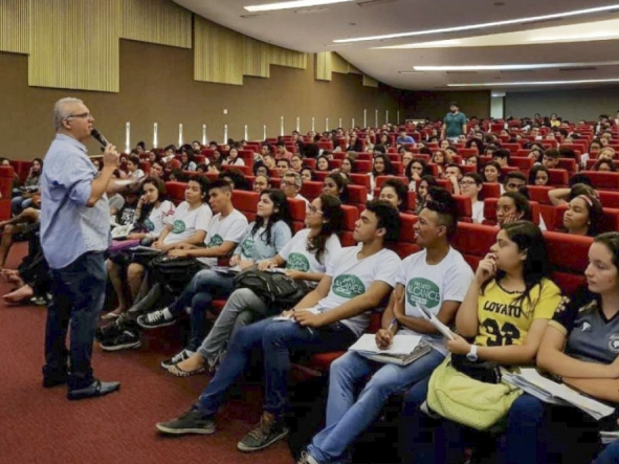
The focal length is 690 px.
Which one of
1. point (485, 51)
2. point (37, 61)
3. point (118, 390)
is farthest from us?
point (485, 51)

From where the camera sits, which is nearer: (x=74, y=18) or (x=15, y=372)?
(x=15, y=372)

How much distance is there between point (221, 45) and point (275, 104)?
305 cm

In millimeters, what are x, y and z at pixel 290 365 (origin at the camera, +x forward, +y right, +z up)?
(2904, -80, -561)

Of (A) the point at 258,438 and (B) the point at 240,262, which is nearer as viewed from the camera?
(A) the point at 258,438

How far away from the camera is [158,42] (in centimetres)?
1321

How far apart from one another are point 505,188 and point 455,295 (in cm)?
275

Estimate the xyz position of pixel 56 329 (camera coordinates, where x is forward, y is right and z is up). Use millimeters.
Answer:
(3308, -1219, -468)

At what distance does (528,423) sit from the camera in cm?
205

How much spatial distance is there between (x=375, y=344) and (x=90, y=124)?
1671mm

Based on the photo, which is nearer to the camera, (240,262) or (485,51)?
(240,262)

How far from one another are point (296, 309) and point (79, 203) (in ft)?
3.53

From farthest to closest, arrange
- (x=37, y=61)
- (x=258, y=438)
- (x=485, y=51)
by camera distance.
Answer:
1. (x=485, y=51)
2. (x=37, y=61)
3. (x=258, y=438)

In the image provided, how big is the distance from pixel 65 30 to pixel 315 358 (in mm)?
9897

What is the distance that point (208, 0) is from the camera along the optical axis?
12405 millimetres

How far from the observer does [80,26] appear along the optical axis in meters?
11.4

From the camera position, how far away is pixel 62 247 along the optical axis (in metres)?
3.09

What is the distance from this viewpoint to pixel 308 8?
12.4m

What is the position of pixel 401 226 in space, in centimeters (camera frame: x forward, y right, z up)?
(339, 45, 3)

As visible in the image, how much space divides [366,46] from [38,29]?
9.07 m

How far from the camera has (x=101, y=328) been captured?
4.18 m

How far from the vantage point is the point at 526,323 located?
7.74 feet

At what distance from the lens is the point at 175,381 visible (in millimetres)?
3509
